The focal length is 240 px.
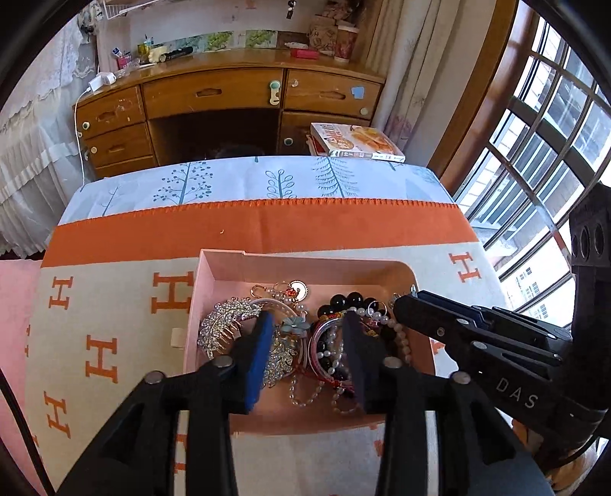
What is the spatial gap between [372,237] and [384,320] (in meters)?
0.109

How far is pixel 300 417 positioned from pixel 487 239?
1688 mm

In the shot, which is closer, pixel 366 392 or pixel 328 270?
pixel 366 392

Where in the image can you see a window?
(554, 134)

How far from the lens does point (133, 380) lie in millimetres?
144

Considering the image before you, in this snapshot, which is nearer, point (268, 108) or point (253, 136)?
point (268, 108)

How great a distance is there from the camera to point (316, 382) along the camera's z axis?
168 mm

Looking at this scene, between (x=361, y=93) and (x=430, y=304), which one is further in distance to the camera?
(x=361, y=93)

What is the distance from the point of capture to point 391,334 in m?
0.186

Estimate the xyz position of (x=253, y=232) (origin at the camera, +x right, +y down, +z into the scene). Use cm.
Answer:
(-5.4, -2.9, 24.4)

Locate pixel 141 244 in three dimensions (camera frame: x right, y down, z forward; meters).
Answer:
(-0.182, -0.017, 0.217)

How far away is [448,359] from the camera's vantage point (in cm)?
19.2

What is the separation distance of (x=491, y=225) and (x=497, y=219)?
60 mm

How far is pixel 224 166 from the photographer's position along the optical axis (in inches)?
11.98

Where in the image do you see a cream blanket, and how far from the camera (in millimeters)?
[115, 324], 166 millimeters

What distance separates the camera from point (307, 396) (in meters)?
0.161

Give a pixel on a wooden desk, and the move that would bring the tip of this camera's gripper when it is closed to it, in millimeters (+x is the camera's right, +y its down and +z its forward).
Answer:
(229, 103), offset (-248, -553, 499)

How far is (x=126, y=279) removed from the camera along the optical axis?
0.193 m

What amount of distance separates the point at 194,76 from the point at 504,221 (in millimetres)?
1774

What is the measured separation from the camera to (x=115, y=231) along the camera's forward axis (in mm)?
221
